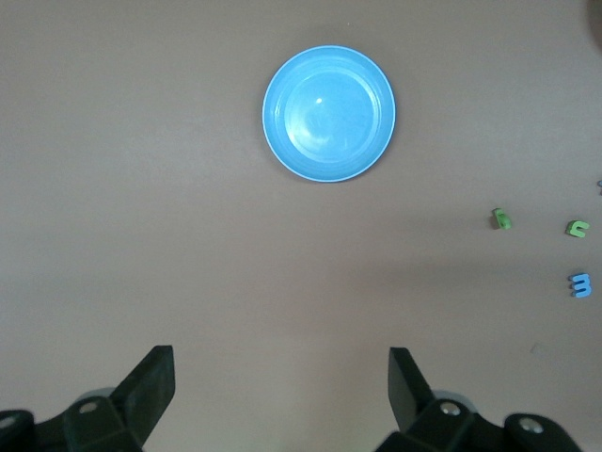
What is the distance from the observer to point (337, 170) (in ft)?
1.88

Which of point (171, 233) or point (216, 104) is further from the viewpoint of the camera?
point (171, 233)

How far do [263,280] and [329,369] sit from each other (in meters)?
0.20

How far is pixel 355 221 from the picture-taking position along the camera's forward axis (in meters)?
0.59

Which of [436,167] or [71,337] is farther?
[71,337]

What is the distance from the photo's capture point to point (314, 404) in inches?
25.64

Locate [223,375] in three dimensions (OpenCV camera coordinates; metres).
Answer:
(-0.145, 0.261, 0.654)

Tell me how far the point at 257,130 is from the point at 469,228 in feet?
1.23

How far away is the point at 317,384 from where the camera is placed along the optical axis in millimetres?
644

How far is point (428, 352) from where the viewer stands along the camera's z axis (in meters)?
0.62

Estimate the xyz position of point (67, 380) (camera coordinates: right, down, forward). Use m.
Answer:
(-0.445, 0.283, 0.679)

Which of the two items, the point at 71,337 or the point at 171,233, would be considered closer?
the point at 171,233

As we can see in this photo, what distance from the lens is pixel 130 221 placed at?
62.1cm

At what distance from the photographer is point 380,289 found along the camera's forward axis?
609mm

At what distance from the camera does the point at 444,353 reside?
24.37 inches

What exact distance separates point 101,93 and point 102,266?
29.2cm

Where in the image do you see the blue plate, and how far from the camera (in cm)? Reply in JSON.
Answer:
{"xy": [328, 113], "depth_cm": 56.8}

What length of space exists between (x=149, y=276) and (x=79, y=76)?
1.138 feet
